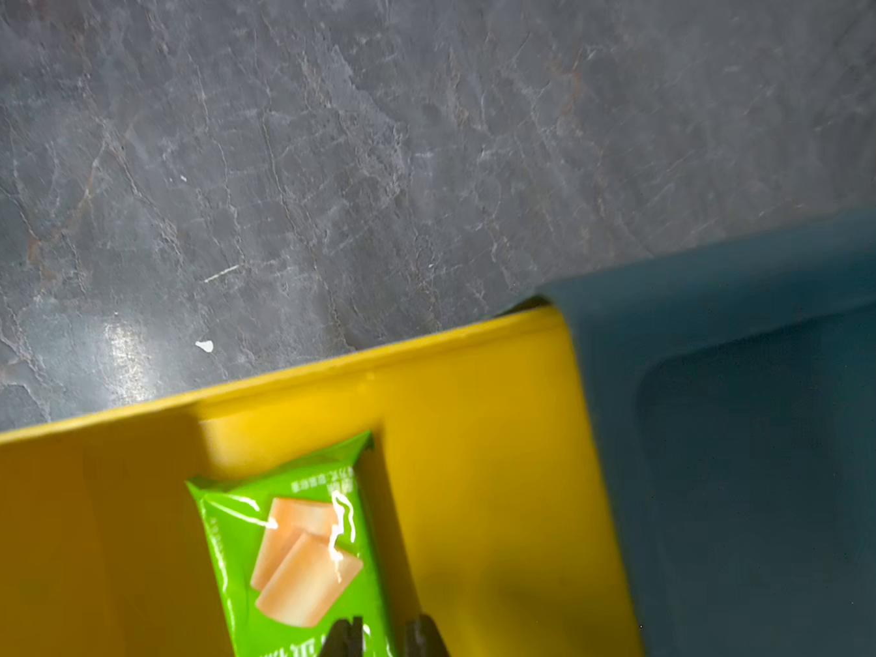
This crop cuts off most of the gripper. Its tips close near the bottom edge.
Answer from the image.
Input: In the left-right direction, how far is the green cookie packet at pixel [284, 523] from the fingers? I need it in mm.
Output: About 26 mm to the left.
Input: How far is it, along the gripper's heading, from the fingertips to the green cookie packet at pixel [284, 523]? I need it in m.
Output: Close to 0.025 m.
